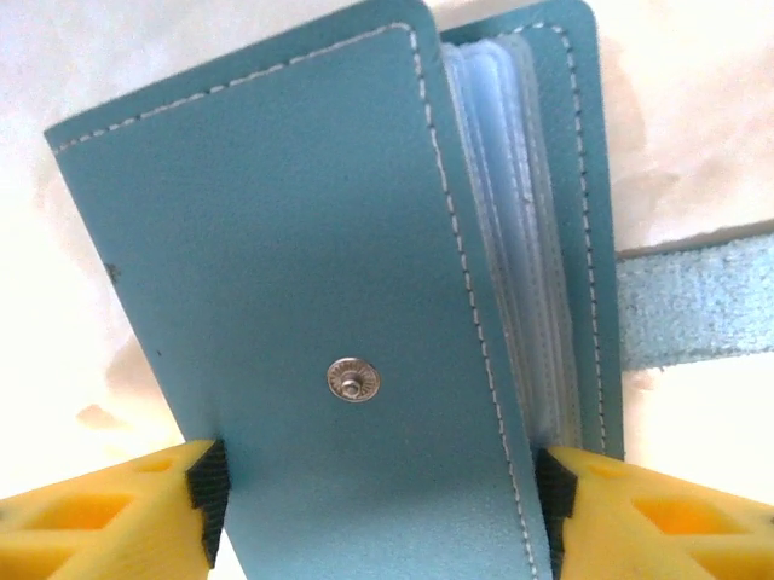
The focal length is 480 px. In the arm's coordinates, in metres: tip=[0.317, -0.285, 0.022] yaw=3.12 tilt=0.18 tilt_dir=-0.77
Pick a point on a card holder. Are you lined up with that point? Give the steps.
Card holder: pixel (302, 278)
Going straight down, the gripper lands at: (383, 467)
Offset right in the picture ≈ -0.011 m
Offset up in the picture ≈ 0.041 m
Picture right, in the arm's axes = (cos(yaw), sin(yaw)) = (cos(3.12), sin(3.12)) = (-1.000, 0.022)
Picture up, in the arm's axes = (-sin(yaw), cos(yaw)) = (-0.022, -1.000)
Move = offset right × picture right + offset up × picture up = -0.011 × (-1.000, 0.022) + 0.041 × (-0.022, -1.000) = (0.010, -0.041) m
Goal = tip + move = (0.317, -0.285) + (0.010, -0.041) = (0.327, -0.326) m
Length of the move = √(0.010² + (-0.041)²) = 0.042 m
Lined up (within 0.02 m)? 0.042 ≥ 0.02, so no
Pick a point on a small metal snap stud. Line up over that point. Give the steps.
Small metal snap stud: pixel (352, 380)
Going straight down, the gripper lands at: (383, 467)
Offset right in the picture ≈ -0.004 m
Offset up in the picture ≈ 0.024 m
Picture right, in the arm's axes = (cos(yaw), sin(yaw)) = (cos(3.12), sin(3.12)) = (-1.000, 0.022)
Picture up, in the arm's axes = (-sin(yaw), cos(yaw)) = (-0.022, -1.000)
Move = offset right × picture right + offset up × picture up = -0.004 × (-1.000, 0.022) + 0.024 × (-0.022, -1.000) = (0.003, -0.024) m
Goal = tip + move = (0.317, -0.285) + (0.003, -0.024) = (0.320, -0.309) m
Length of the move = √(0.003² + (-0.024)²) = 0.024 m
Lined up before the move (within 0.02 m)? 0.024 ≥ 0.02, so no
